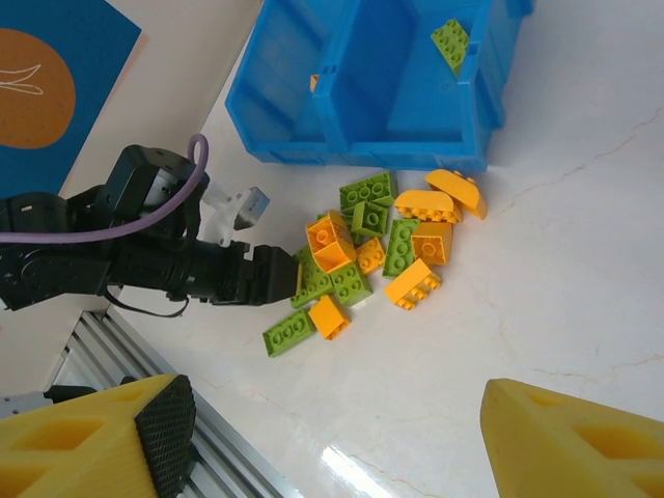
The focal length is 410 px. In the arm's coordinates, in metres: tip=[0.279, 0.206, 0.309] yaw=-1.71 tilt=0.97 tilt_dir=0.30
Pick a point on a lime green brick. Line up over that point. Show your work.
Lime green brick: pixel (292, 331)
Going straight down, the gripper lands at: (525, 405)
Error right in the picture ≈ -0.234 m
Error up in the picture ≈ 0.078 m
Picture right, in the arm's axes = (cos(yaw), sin(yaw)) = (cos(-1.71), sin(-1.71)) = (-0.139, -0.990)
Picture up, in the arm's axes = (-sin(yaw), cos(yaw)) = (0.990, -0.139)
Move = error right × picture right + error up × picture up = -0.234 × (-0.139, -0.990) + 0.078 × (0.990, -0.139) = (0.110, 0.221) m
Goal = tip + move = (0.279, 0.206) + (0.110, 0.221) = (0.389, 0.427) m
Distance to move = √(0.110² + 0.221²) = 0.247 m
Already lined up (within 0.02 m)? 0.247 ≥ 0.02, so no
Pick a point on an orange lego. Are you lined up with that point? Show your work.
Orange lego: pixel (411, 287)
Going straight down, the gripper lands at: (525, 405)
Error right in the picture ≈ -0.079 m
Error up in the picture ≈ 0.102 m
Picture right, in the arm's axes = (cos(yaw), sin(yaw)) = (cos(-1.71), sin(-1.71)) = (-0.139, -0.990)
Picture up, in the arm's axes = (-sin(yaw), cos(yaw)) = (0.990, -0.139)
Move = error right × picture right + error up × picture up = -0.079 × (-0.139, -0.990) + 0.102 × (0.990, -0.139) = (0.112, 0.064) m
Goal = tip + move = (0.279, 0.206) + (0.112, 0.064) = (0.391, 0.270) m
Distance to move = √(0.112² + 0.064²) = 0.129 m
Lined up (within 0.02 m)? 0.129 ≥ 0.02, so no
